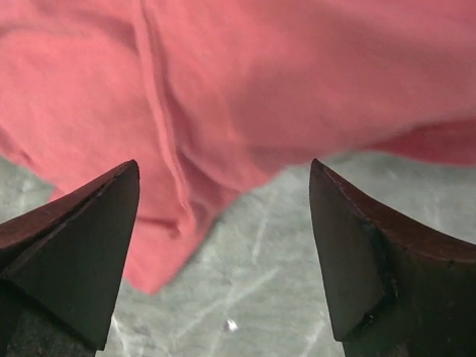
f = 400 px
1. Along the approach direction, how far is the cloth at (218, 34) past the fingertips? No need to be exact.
Close to 0.05 metres.
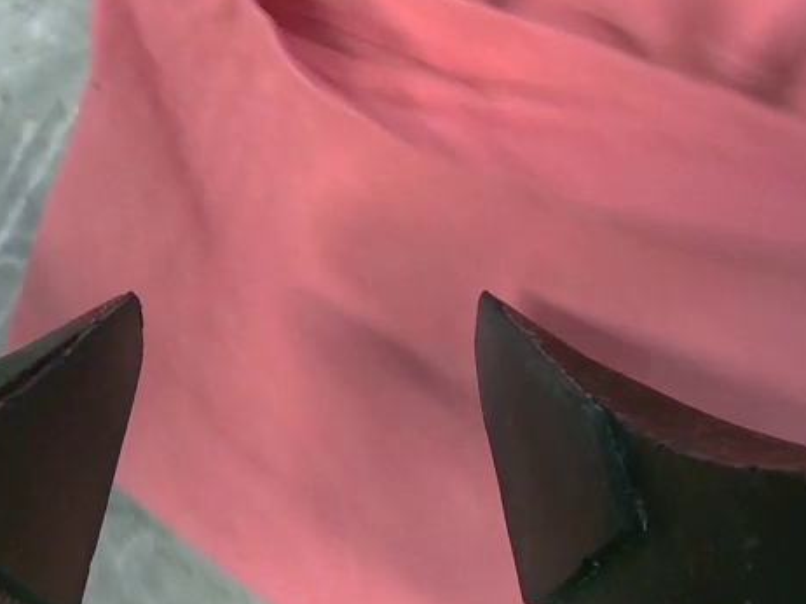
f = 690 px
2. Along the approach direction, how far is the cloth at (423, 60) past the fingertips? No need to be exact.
Close to 0.07 metres.
